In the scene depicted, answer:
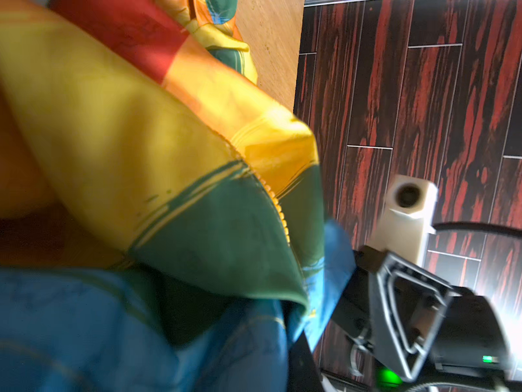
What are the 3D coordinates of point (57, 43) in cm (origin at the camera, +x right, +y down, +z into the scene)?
(-6.2, -4.4, 7.4)

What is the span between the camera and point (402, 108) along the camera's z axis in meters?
0.51

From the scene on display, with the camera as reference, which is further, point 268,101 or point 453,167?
point 453,167

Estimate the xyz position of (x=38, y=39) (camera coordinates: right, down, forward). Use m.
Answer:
(-0.065, -0.043, 0.072)

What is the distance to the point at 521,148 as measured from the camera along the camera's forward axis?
0.42 metres

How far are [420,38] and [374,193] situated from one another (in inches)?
13.99

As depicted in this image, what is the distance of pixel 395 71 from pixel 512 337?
64.4 cm

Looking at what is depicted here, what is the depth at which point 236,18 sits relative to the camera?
11.74 inches

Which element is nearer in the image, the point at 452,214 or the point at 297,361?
the point at 297,361

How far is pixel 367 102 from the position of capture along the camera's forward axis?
54.2 cm

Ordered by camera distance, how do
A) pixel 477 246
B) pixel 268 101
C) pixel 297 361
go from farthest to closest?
pixel 477 246, pixel 268 101, pixel 297 361

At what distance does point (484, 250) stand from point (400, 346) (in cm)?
55.5

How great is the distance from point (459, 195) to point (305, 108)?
42.8cm

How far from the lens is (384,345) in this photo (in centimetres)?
12.5

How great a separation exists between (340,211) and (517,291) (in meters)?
0.42

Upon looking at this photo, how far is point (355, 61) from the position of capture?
549 mm

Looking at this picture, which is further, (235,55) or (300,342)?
(235,55)

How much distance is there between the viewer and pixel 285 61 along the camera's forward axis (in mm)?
481

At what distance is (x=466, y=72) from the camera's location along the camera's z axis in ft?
1.51

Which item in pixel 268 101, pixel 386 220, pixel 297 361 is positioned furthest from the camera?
pixel 386 220

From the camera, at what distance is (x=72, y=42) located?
0.248 feet

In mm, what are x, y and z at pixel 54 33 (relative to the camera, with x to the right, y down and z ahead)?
(-63, -46, 74)

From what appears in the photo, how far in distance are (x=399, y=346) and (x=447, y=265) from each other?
533 millimetres
